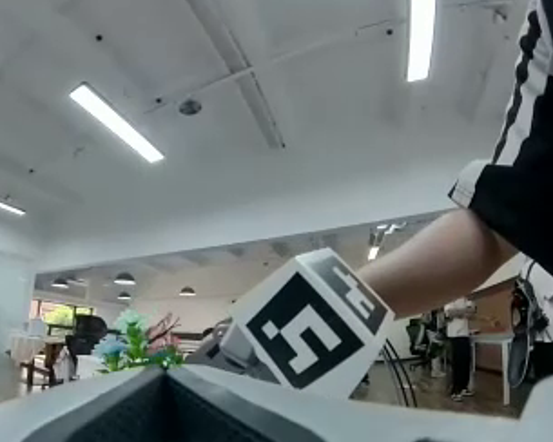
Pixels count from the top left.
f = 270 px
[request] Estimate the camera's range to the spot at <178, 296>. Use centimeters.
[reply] roughly 550.8 cm
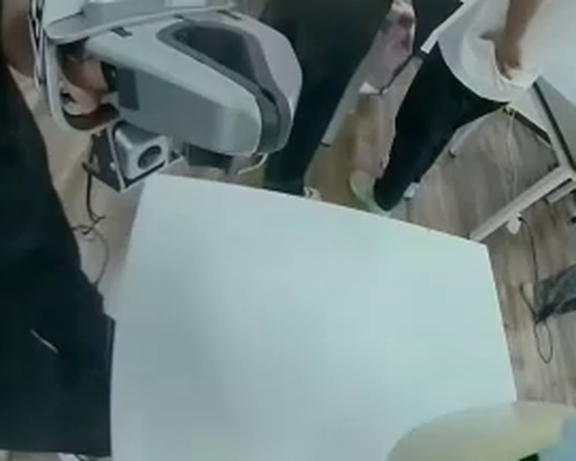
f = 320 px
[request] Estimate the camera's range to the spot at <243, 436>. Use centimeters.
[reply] roughly 35.1 cm
